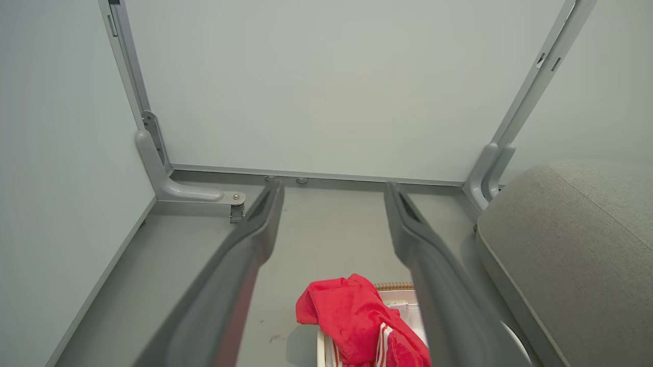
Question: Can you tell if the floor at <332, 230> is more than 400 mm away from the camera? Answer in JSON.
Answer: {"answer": true}

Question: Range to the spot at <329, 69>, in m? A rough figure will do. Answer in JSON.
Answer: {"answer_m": 0.59}

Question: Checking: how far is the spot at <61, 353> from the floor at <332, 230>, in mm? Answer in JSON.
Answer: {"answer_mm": 542}

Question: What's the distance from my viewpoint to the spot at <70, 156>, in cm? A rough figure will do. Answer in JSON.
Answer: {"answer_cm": 35}

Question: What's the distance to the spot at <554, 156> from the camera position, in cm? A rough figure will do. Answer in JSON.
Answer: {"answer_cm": 78}

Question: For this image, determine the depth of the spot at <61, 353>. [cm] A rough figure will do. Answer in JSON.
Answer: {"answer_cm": 35}

